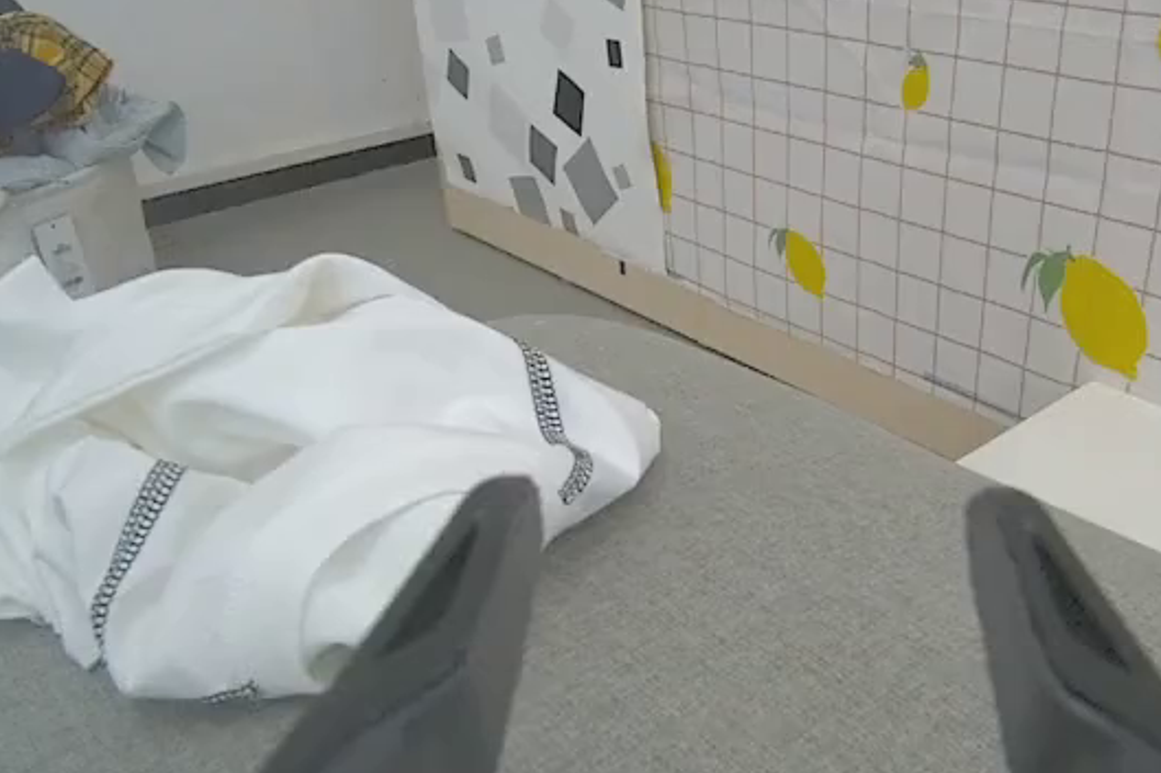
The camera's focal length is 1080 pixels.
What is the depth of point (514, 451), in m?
0.316
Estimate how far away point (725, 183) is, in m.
1.168
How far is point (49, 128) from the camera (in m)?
1.223
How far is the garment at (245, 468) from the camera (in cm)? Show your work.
Real size ~ 14.6 cm
Edges: (130, 695), (354, 257)
Size in pixels = sqrt((354 - 130)**2 + (695 - 257)**2) = 492 px
Distance from the camera = focal length * real size / size in pixels = 1080 * 14.6 / 492 = 32.0 cm
